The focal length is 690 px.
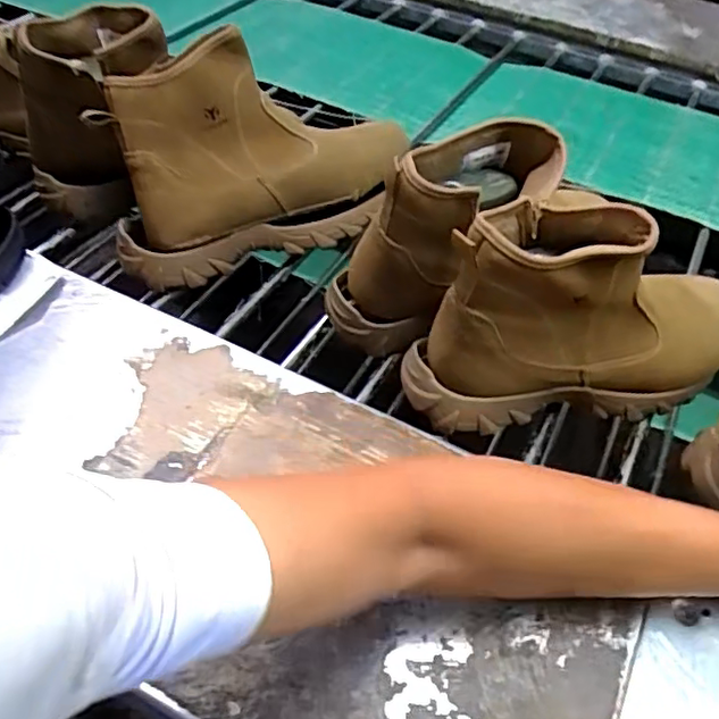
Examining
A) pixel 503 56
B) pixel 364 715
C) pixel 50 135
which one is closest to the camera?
pixel 364 715

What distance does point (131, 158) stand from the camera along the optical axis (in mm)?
586

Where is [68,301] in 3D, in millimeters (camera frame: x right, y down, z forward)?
(-236, -47, 562)

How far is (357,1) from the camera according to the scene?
1.226 m

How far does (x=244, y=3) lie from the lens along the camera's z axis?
114.3 centimetres

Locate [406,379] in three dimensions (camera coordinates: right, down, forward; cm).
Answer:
(3.6, 1.6, 54.1)

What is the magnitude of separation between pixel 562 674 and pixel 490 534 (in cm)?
10.9

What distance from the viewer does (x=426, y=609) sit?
418 millimetres

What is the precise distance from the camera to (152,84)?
1.909 ft

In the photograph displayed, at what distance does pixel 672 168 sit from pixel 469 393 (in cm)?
51.8

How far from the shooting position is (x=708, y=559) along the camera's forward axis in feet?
1.246

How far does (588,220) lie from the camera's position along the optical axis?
0.463 metres

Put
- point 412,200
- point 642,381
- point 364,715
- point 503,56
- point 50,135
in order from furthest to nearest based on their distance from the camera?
point 503,56, point 50,135, point 642,381, point 412,200, point 364,715

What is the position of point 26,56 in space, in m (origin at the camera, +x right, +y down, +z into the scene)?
(-0.278, -0.253, 0.578)

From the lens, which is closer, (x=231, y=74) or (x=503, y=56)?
(x=231, y=74)

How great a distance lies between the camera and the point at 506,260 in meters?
0.449

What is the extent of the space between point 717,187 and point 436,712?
27.88 inches

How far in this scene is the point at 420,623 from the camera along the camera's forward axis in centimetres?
41.2

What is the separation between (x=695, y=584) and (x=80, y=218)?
60.3 centimetres

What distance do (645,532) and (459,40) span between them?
980 mm

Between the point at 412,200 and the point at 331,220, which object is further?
the point at 331,220

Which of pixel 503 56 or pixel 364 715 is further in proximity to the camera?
pixel 503 56

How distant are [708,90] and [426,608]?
37.55 inches
